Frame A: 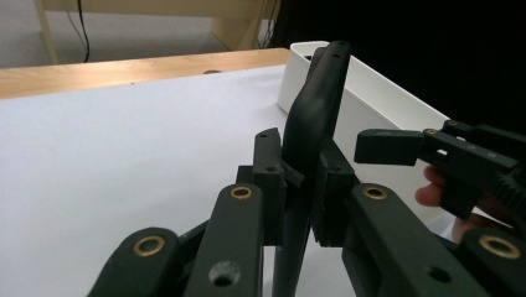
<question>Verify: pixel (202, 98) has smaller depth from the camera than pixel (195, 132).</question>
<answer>nope</answer>
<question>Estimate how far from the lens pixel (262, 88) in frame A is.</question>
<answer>44.9 centimeters</answer>
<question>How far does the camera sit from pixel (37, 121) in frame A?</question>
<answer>28.5 centimeters</answer>
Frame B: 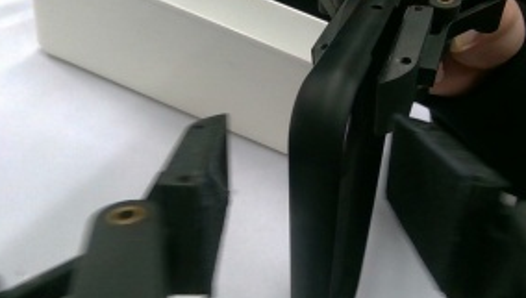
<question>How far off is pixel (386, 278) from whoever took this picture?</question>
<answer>28.4 centimeters</answer>
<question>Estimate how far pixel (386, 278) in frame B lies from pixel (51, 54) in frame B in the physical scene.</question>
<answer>33.6 centimeters</answer>
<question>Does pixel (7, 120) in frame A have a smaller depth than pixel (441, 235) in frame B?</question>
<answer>nope</answer>
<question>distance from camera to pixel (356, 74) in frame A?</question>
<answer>39.1 centimeters</answer>
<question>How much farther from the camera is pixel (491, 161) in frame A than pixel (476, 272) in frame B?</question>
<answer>6.4 centimeters</answer>
